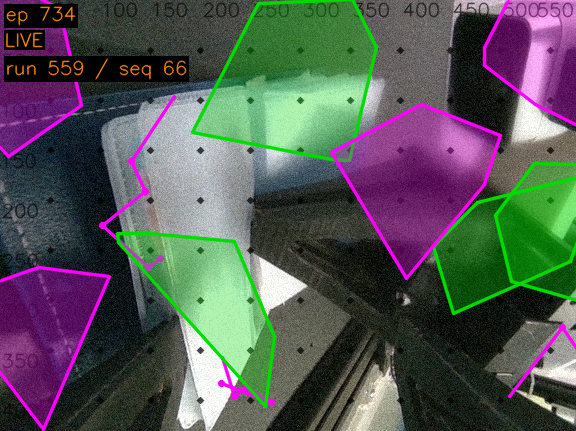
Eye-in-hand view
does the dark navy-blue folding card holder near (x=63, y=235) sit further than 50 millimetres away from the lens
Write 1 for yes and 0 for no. 1
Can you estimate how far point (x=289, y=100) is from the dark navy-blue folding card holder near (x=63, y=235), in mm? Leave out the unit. 83
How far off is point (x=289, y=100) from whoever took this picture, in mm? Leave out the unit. 127
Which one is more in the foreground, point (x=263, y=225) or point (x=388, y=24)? point (x=263, y=225)
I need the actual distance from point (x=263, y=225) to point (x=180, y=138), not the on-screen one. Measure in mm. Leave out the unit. 45
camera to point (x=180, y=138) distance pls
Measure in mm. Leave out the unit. 89
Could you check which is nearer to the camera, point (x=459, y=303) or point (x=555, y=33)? point (x=555, y=33)
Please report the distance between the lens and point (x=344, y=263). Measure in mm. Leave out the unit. 146
